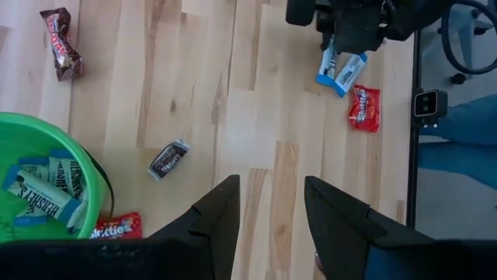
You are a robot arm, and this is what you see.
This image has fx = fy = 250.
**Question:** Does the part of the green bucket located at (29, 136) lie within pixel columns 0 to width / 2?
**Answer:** Yes

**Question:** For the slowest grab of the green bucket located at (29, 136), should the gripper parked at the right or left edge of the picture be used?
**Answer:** Right

